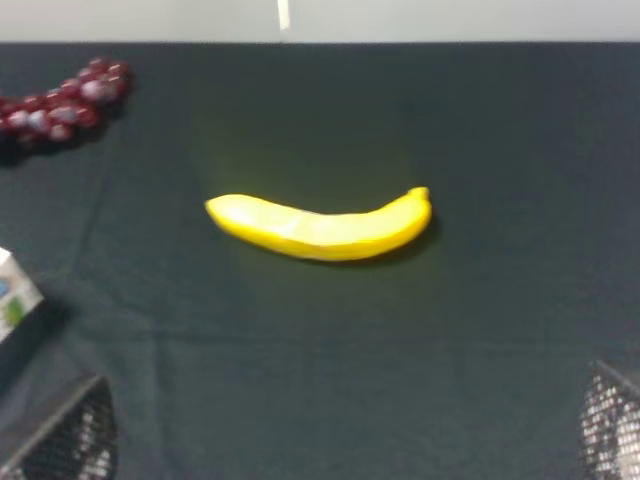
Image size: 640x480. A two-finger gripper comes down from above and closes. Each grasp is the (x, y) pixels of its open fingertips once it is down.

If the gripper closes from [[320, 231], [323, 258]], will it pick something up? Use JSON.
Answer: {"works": false, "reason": "too_narrow"}

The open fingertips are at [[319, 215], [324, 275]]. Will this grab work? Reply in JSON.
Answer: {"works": true}

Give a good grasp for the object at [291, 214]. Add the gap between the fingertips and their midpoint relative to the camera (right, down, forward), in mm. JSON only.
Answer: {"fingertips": [[323, 211], [327, 282]], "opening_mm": 73, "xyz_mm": [3, 4, 509]}

